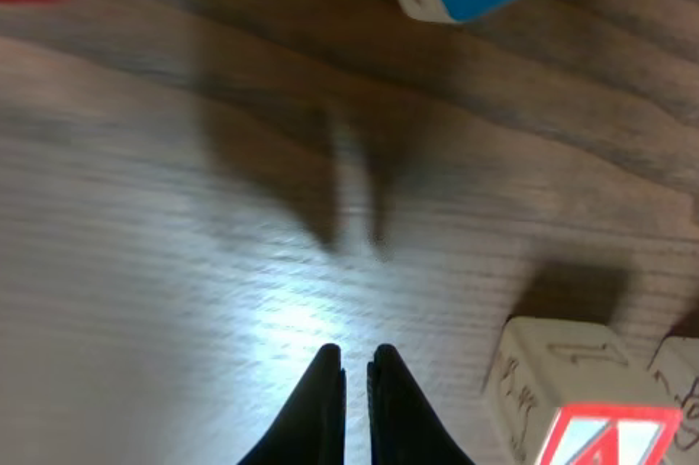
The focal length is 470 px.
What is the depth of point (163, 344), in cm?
11.8
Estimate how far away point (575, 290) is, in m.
0.123
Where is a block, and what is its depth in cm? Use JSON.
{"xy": [583, 412], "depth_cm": 9.8}
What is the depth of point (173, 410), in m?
0.127
